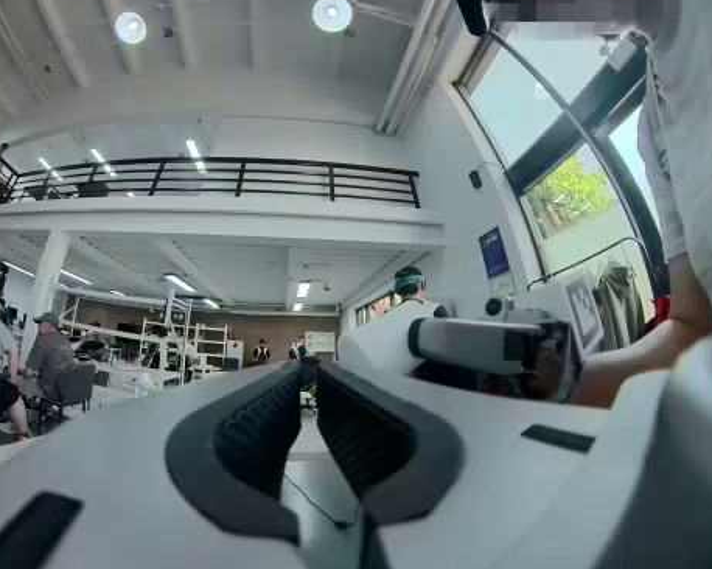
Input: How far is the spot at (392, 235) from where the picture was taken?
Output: Roughly 295cm
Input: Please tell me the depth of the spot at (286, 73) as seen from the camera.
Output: Roughly 327cm
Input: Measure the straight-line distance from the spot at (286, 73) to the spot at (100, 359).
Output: Roughly 575cm
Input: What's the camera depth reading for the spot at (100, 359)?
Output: Roughly 194cm
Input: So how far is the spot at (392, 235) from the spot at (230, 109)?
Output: Roughly 357cm
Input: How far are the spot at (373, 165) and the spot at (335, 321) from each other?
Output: Roughly 551cm
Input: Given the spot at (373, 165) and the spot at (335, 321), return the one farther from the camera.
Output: The spot at (335, 321)
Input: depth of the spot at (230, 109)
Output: Roughly 302cm
